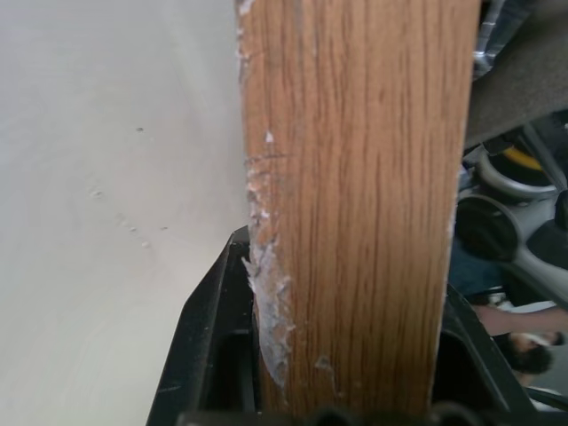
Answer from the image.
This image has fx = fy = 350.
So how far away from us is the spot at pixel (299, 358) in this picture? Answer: about 0.059 metres
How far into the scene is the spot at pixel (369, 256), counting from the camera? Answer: about 0.058 metres
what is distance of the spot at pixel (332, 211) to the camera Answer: about 0.057 metres
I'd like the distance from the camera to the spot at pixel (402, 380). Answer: about 0.060 metres
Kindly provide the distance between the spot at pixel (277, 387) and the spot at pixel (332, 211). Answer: about 0.032 metres
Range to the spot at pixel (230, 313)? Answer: about 0.065 metres
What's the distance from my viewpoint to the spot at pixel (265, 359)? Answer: about 0.061 metres
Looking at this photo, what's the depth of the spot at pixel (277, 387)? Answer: about 0.061 metres
